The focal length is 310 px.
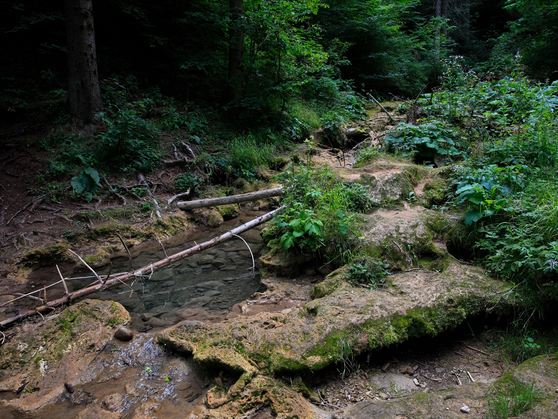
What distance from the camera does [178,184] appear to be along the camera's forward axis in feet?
24.1

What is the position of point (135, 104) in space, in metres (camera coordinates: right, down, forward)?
(-3.82, -2.80, 8.52)

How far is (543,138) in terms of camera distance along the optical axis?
4.32m

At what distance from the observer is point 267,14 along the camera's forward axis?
8.22 meters

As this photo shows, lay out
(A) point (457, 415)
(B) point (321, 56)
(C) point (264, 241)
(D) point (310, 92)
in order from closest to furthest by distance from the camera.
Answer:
(A) point (457, 415) < (C) point (264, 241) < (B) point (321, 56) < (D) point (310, 92)

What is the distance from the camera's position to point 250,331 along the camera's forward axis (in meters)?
2.99

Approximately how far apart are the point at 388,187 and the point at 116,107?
22.1 feet

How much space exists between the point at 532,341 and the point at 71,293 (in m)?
5.02

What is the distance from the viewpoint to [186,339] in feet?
10.3

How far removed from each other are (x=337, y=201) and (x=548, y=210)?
2.36 meters

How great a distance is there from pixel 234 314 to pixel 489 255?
297 centimetres

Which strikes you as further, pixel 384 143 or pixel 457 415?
pixel 384 143

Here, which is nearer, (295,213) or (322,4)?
(295,213)

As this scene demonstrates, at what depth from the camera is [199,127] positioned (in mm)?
8950

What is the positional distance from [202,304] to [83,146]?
5.27 m

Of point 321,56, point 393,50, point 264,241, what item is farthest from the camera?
point 393,50

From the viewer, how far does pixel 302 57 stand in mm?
10297

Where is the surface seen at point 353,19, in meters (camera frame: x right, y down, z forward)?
(3.18, -8.03, 13.26)

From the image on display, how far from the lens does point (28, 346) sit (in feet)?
10.7

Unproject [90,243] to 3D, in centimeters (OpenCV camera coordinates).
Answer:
(-334, 60, 569)

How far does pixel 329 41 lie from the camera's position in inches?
516

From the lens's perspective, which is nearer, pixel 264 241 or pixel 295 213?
pixel 295 213

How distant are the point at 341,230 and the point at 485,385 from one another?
2.17 m
